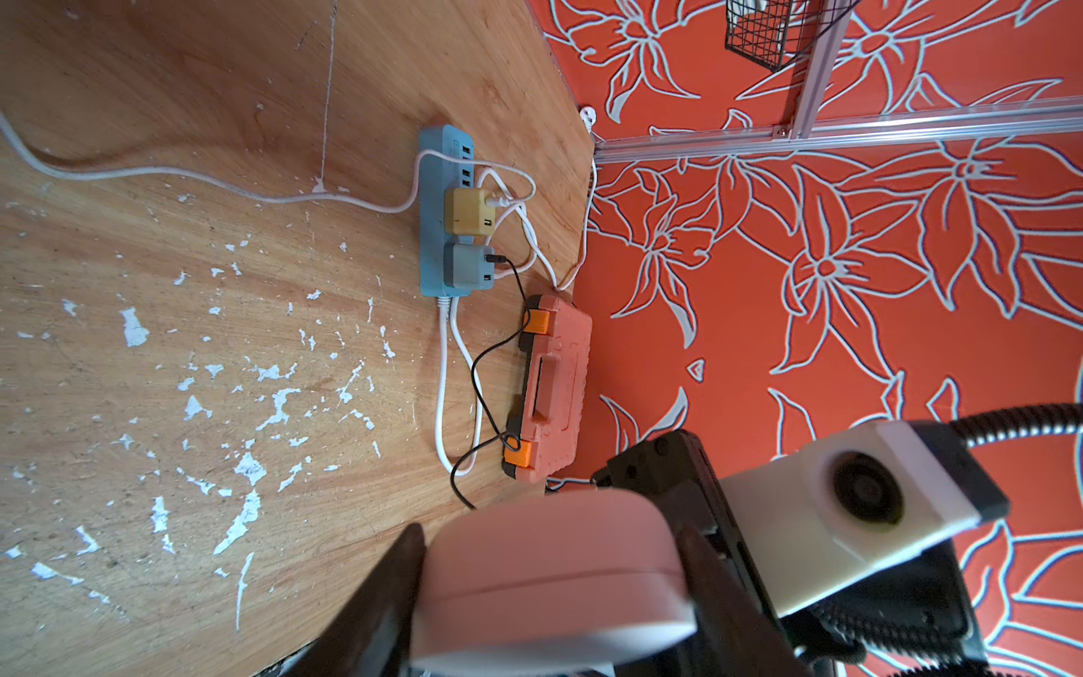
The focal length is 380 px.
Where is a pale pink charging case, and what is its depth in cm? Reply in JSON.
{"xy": [554, 588], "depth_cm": 6.7}
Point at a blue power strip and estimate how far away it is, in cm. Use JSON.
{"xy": [445, 247], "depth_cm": 37.9}
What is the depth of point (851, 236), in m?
0.674
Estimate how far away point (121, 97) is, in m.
0.195
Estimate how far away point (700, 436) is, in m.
0.734
